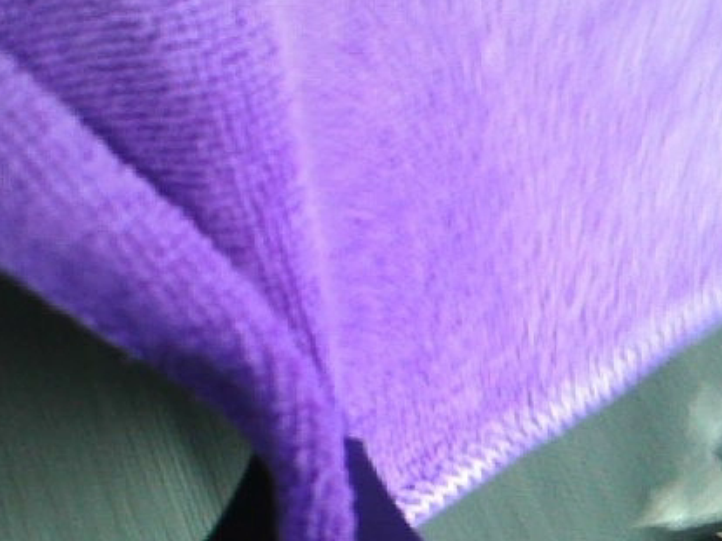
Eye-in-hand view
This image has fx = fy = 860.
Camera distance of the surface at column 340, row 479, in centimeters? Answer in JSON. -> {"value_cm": 10.3}
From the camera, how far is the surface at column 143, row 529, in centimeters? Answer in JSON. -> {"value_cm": 14.5}
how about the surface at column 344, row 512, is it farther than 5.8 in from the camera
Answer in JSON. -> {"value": false}
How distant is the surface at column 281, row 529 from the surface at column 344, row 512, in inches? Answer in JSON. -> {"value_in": 0.3}
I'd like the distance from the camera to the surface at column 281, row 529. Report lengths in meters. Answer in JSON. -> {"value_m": 0.091}
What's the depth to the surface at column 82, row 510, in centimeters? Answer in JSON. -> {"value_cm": 13.7}
